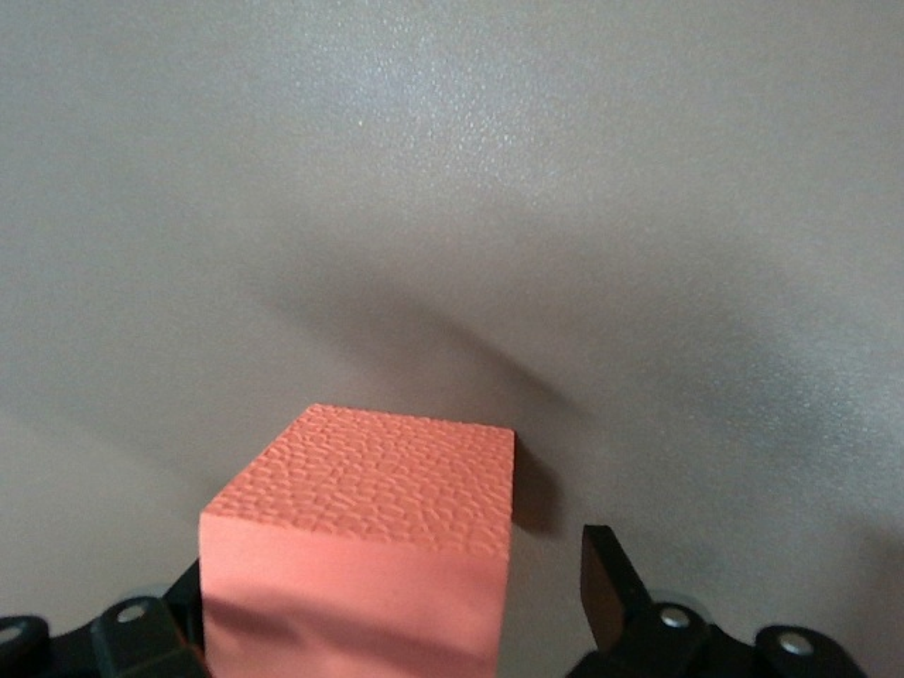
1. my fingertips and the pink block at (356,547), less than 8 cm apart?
Yes
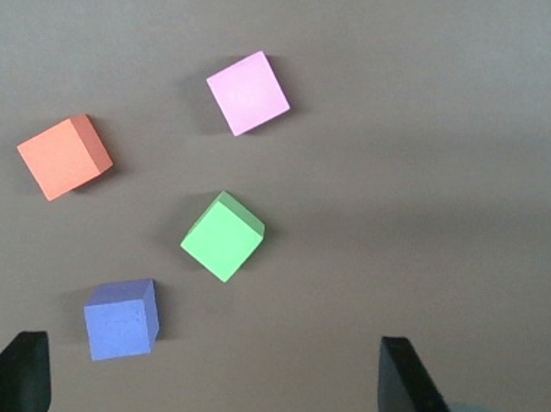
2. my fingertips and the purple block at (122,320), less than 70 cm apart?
Yes
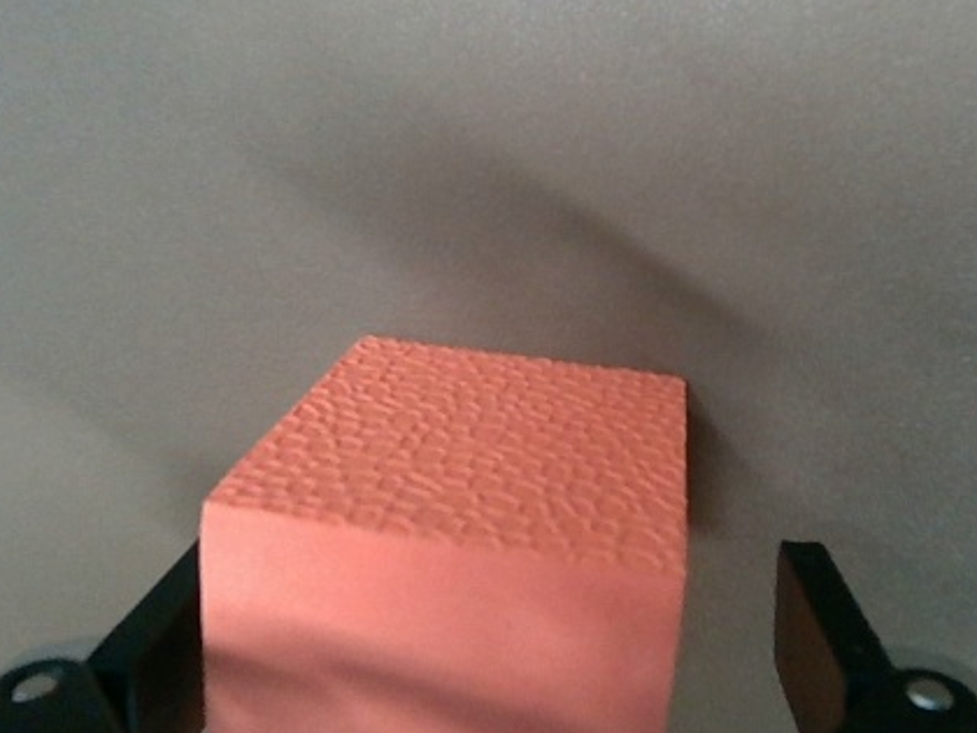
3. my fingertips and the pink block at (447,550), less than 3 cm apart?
No
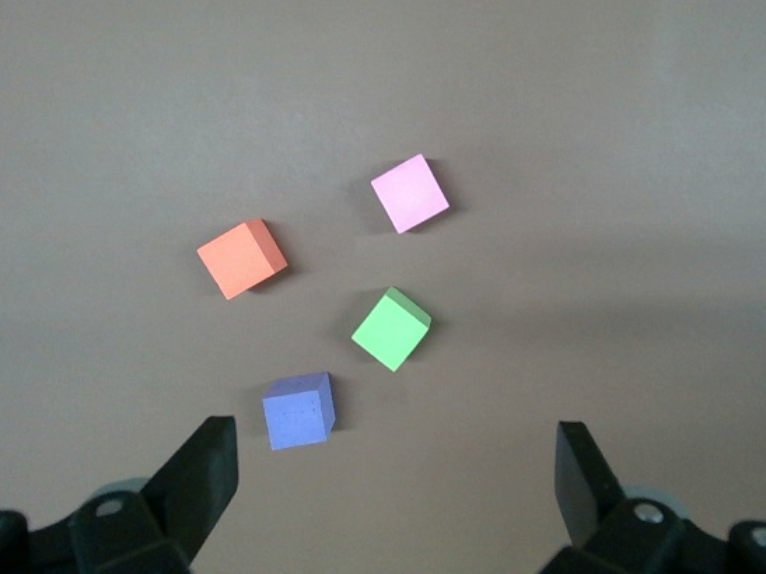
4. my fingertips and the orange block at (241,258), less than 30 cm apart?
No
